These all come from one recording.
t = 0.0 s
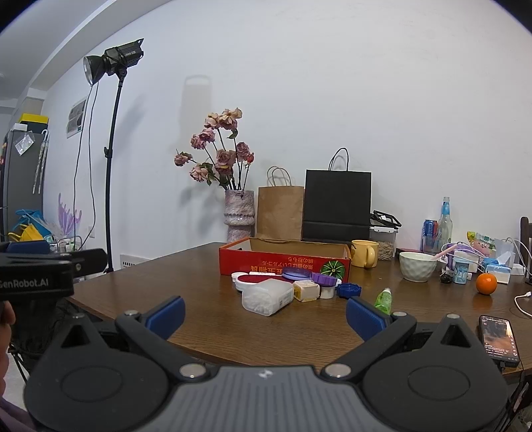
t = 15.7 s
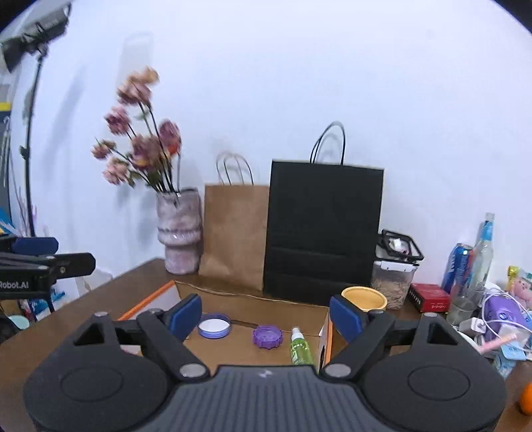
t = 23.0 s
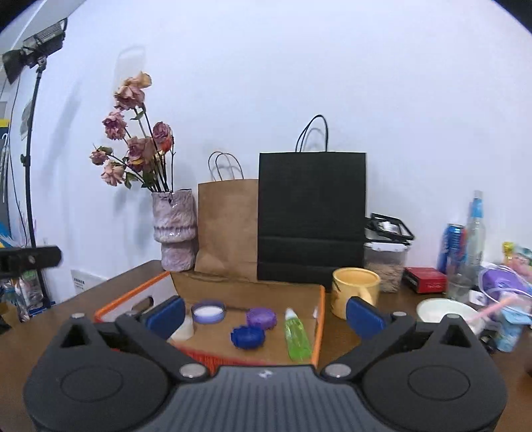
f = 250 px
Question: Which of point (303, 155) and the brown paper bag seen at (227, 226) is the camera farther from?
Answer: The brown paper bag seen at (227, 226), by depth.

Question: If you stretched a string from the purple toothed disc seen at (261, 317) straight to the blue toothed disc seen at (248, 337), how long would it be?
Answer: Around 6.3 cm, point to point.

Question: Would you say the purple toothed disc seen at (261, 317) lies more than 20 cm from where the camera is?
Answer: yes

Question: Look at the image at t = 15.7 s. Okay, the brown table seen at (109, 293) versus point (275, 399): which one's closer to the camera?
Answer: Point (275, 399) is the nearer one.

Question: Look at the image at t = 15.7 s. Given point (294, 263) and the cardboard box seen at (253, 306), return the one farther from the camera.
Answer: Point (294, 263).

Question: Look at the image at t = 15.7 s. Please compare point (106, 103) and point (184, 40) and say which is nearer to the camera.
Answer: The nearer one is point (184, 40).

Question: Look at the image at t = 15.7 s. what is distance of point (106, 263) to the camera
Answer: Its depth is about 97.4 cm.

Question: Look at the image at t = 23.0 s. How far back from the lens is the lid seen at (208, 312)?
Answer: About 44.5 cm from the camera.

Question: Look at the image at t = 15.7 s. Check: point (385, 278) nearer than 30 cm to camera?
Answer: no

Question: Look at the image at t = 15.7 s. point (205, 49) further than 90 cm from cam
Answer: no

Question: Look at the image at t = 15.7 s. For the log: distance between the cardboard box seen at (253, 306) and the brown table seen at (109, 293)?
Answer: That's roughly 39.1 cm.

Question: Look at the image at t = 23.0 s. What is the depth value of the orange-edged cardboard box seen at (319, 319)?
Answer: Estimated at 32.1 cm.

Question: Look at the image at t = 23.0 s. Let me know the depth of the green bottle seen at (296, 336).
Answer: It's about 35.2 cm away.

